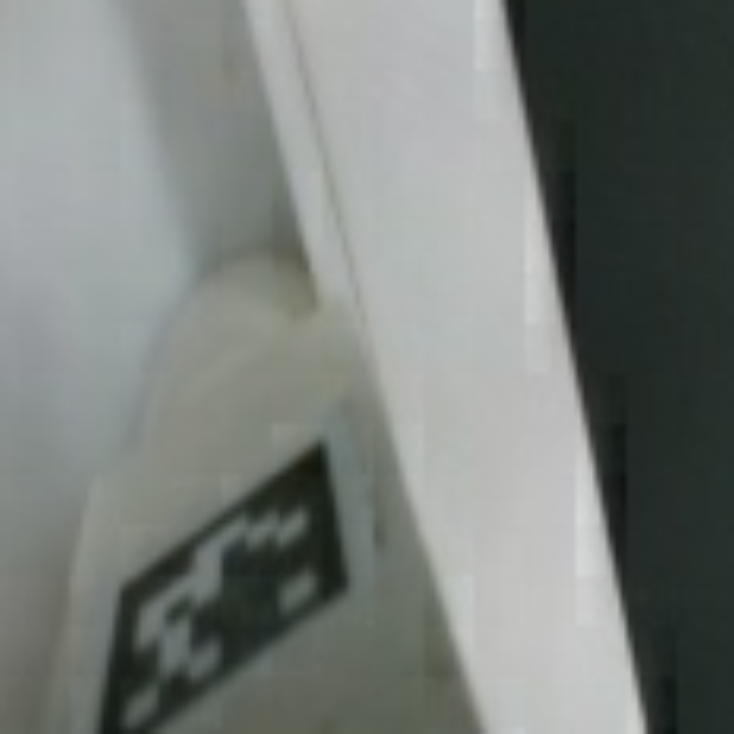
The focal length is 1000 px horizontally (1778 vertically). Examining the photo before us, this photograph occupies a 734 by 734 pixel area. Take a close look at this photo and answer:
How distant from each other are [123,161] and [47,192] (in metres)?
0.010

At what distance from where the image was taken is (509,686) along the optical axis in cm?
12.3

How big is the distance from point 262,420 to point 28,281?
0.048 m

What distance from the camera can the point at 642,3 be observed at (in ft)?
0.459

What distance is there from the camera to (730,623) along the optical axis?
15.8 centimetres

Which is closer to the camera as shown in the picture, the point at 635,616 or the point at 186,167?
the point at 186,167

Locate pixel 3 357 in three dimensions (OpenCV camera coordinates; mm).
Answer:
(-49, -1, 133)

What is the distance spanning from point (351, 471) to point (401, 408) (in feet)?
0.101

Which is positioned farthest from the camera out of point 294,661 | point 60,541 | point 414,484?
point 60,541

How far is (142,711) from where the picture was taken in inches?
2.90

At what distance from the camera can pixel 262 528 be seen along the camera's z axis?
0.278ft

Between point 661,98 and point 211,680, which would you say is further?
point 661,98

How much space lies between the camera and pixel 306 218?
0.110 metres

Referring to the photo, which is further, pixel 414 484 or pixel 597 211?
pixel 597 211

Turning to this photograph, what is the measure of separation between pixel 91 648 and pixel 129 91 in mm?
57

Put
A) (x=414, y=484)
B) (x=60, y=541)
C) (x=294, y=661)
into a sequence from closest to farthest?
1. (x=294, y=661)
2. (x=414, y=484)
3. (x=60, y=541)

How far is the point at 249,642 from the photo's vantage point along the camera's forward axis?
7.3cm

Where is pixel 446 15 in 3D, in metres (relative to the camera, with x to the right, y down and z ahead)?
(0.008, -0.021, 0.109)

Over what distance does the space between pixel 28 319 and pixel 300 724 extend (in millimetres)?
82

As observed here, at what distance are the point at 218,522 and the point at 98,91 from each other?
5.4 cm

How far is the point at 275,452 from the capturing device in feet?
0.308

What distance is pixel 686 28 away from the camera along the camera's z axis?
0.141 metres

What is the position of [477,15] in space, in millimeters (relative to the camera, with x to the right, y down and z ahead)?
(12, -21, 110)
